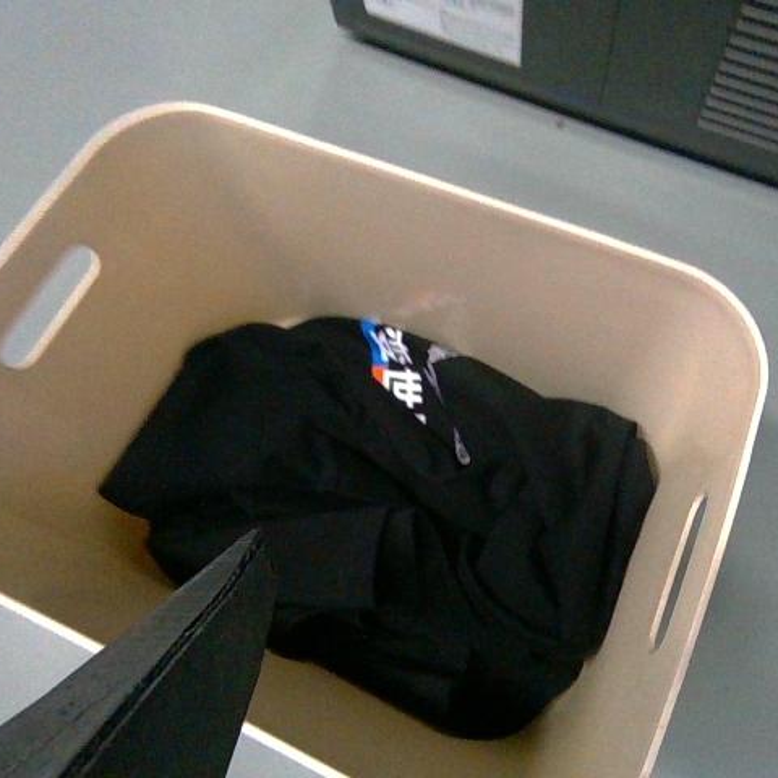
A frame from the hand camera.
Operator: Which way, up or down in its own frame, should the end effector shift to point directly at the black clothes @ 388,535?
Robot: down
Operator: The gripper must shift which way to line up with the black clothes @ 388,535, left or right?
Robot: left
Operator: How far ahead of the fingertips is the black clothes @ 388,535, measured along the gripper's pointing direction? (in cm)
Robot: around 22.0 centimeters
